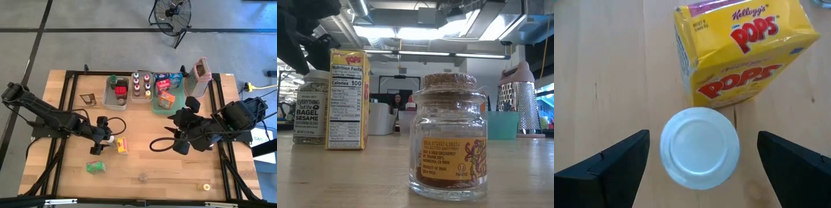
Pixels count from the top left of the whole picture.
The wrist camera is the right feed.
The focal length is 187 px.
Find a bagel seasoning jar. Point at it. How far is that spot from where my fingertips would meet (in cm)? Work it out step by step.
Where the fingertips would meet: at (702, 138), depth ≈ 11.0 cm
Bagel seasoning jar: at (700, 147), depth ≈ 10.1 cm
Forward = object depth - fingertip depth = 10.1 - 11.0 = -0.9 cm
Right of the fingertips ≈ -0.2 cm
Down from the fingertips ≈ 0.3 cm
Total distance = √(forward² + right² + down²) = √((-0.9)² + (-0.2)² + 0.3²) = 1.0 cm
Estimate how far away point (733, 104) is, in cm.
21.2
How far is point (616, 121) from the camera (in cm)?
22.2
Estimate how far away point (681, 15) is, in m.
0.104
